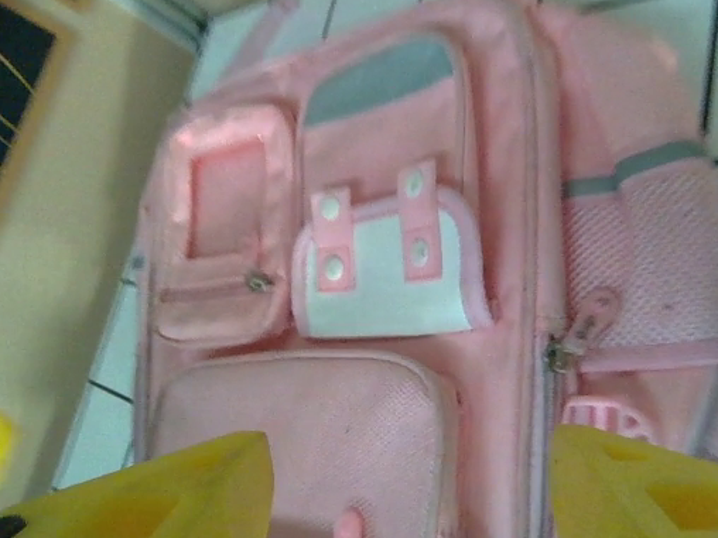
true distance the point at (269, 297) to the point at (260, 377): 1.8 inches
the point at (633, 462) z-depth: 2.9 inches
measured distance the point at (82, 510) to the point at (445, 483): 7.0 inches
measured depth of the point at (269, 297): 12.8 inches
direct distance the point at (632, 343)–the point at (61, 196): 23.0 inches
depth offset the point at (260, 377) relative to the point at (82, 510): 9.3 inches
